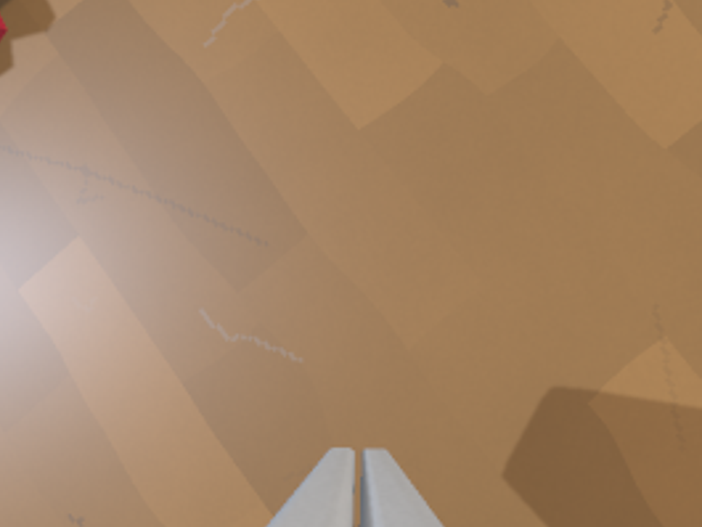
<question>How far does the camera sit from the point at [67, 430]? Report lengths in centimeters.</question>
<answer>14.2 centimeters.</answer>
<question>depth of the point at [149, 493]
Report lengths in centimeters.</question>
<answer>That's 13.9 centimeters.</answer>
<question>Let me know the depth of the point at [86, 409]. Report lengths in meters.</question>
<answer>It's about 0.141 meters away.</answer>
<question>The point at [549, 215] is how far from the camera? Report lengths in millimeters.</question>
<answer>Somewhere near 121 millimeters.</answer>
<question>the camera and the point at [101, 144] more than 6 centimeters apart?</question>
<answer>yes</answer>
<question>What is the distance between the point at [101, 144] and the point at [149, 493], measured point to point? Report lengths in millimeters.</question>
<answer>My estimate is 54 millimeters.</answer>
